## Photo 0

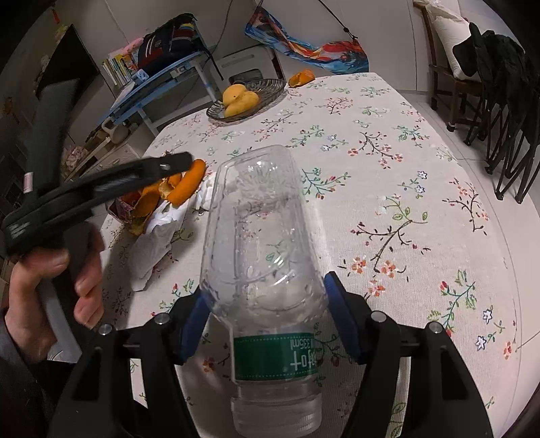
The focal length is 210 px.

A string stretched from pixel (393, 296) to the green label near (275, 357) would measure 8 centimetres.
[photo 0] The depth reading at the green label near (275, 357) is 7 centimetres.
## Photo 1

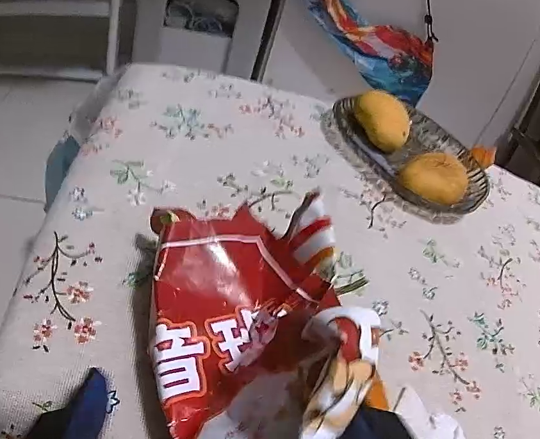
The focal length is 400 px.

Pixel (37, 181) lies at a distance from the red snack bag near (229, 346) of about 80 centimetres.
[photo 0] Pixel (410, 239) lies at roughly 11 centimetres from the camera.
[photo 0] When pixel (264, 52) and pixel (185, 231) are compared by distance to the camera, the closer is pixel (185, 231).
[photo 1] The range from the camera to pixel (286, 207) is 22 centimetres.
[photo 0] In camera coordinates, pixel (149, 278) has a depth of 17 centimetres.
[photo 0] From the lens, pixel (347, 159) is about 17 centimetres away.
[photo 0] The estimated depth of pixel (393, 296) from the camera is 10 centimetres.
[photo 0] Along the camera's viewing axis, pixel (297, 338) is 7 centimetres out.
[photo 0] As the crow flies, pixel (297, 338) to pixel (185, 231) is 15 centimetres.
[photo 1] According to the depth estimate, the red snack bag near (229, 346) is 13 centimetres from the camera.
